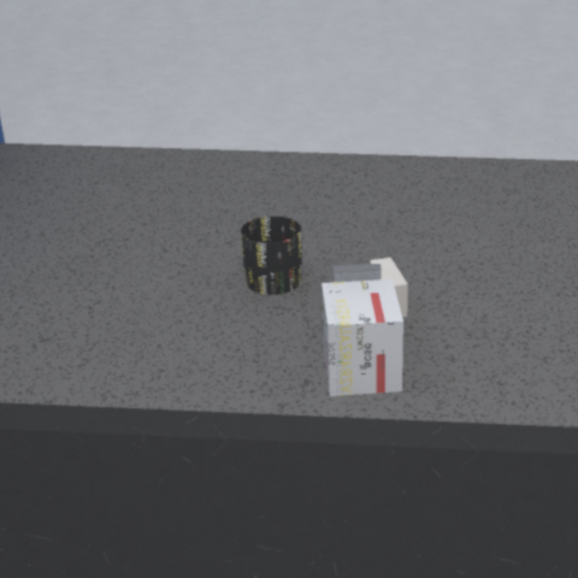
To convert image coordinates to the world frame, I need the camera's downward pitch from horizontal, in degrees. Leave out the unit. 30
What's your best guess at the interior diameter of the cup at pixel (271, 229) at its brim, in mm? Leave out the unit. 61
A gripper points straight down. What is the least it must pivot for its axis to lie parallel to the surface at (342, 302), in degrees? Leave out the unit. 90
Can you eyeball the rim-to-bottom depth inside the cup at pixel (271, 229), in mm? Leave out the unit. 58
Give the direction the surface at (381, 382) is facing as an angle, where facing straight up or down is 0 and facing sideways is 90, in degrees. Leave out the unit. 90
